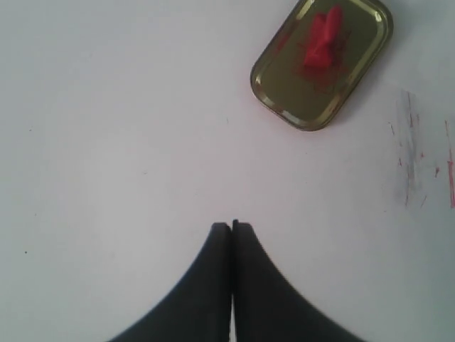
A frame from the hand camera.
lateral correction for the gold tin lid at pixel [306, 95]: Right.
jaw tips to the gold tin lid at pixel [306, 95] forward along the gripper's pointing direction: 8.4 in.
